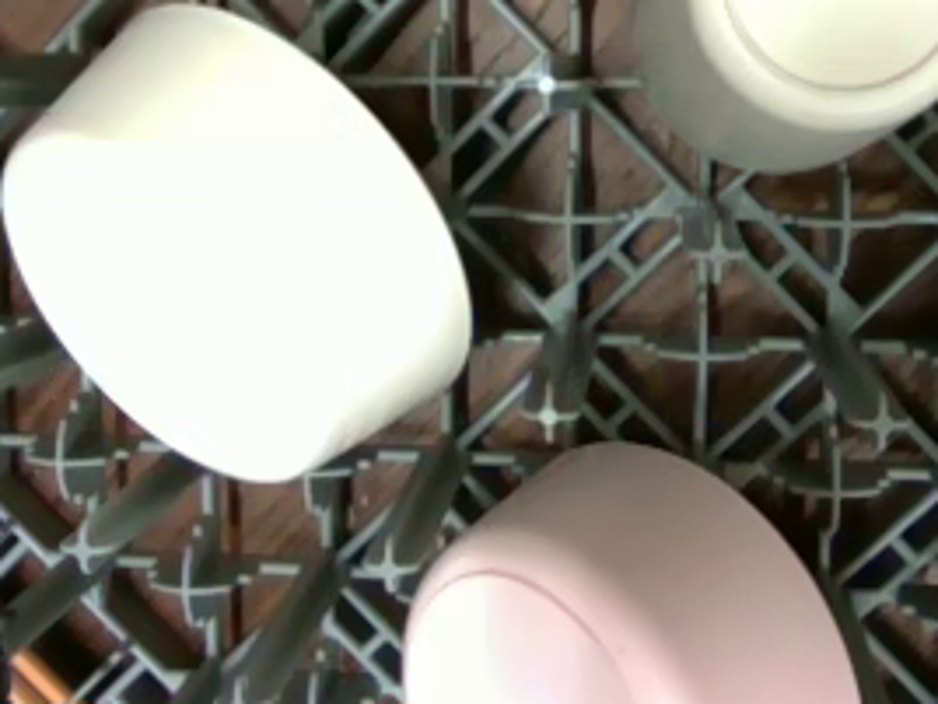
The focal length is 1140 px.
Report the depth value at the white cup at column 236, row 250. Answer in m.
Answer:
0.233 meters.
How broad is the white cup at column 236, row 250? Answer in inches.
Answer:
4.0 inches.
